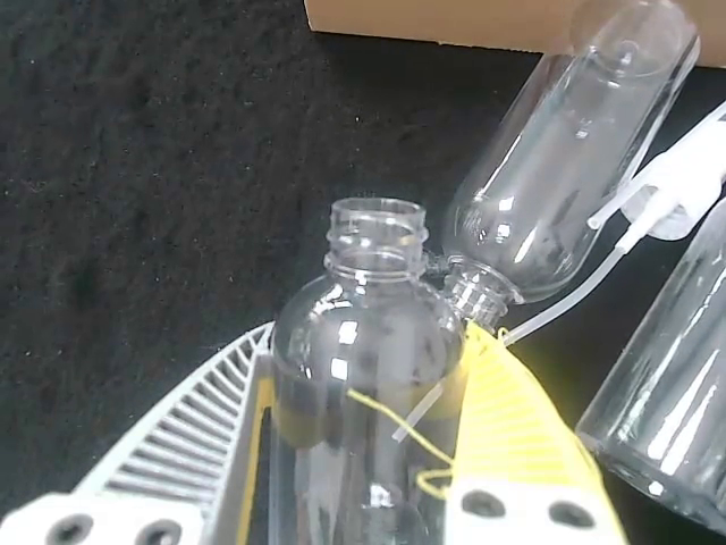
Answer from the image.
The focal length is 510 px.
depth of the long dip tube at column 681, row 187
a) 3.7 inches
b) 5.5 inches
b
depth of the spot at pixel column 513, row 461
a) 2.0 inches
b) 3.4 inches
b
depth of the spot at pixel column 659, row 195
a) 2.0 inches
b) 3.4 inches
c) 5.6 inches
c
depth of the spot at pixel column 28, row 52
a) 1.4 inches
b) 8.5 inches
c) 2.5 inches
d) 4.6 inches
b
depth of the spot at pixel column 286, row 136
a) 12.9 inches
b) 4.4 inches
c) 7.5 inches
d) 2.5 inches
c
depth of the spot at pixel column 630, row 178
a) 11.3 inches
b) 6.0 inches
b
